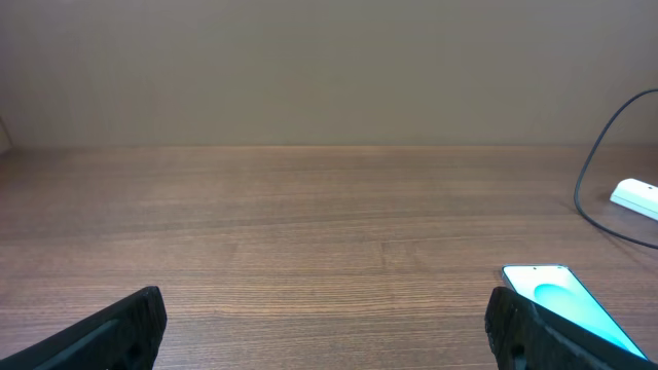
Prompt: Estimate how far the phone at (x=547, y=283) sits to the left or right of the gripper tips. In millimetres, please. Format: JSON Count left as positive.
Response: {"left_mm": -214}

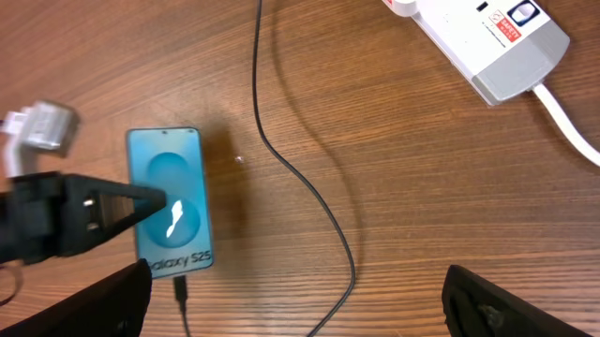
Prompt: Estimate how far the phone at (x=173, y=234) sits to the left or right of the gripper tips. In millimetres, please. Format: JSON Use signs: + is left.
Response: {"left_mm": 121}

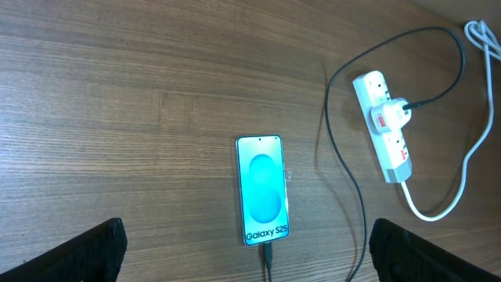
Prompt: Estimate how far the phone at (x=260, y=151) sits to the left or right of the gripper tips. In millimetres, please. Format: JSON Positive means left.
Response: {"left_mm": -12}

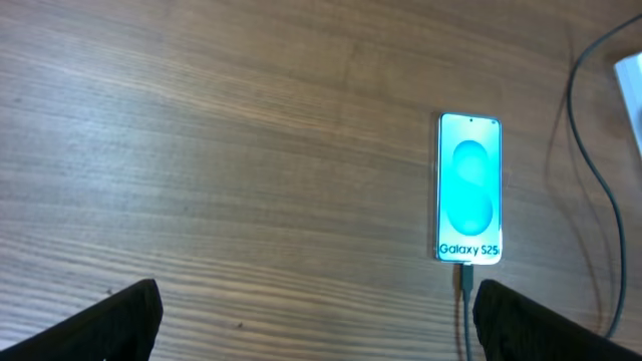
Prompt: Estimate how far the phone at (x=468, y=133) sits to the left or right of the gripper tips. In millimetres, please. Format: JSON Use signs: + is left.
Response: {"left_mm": -147}

